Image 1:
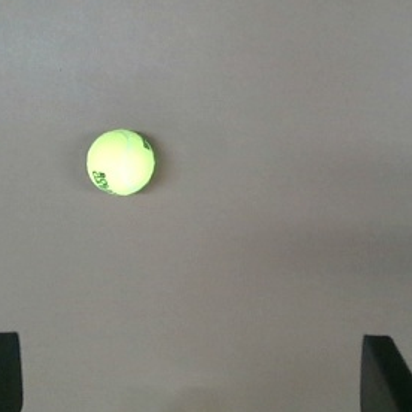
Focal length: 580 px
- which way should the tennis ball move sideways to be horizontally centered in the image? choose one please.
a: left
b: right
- b
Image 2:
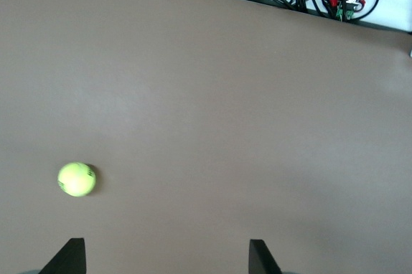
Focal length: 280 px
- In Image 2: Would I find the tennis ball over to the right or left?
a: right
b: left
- b
